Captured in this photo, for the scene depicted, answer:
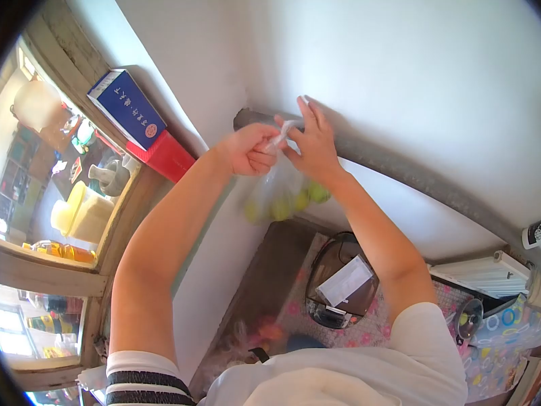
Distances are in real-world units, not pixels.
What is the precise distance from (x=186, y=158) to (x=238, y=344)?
1306 mm

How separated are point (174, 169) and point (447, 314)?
1.351 metres

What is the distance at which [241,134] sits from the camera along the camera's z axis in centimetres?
30.9

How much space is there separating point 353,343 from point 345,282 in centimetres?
41.2

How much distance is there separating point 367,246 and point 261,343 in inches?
50.20

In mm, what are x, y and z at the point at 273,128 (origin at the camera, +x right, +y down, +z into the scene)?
(4, -127, 338)

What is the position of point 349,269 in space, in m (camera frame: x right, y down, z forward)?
(0.275, 0.234, 0.663)

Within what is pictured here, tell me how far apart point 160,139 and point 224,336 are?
4.492ft

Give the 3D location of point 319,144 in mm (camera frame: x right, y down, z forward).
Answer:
(84, -102, 343)

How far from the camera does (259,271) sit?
128.5 centimetres

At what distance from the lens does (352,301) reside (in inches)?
25.04

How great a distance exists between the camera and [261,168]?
0.344m

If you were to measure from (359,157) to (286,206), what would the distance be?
0.248 metres

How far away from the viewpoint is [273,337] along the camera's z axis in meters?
1.217

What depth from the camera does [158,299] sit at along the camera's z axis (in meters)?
0.206

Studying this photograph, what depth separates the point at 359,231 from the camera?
0.338 m

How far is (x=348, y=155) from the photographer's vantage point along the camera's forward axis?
374 mm

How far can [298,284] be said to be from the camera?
87.2 cm
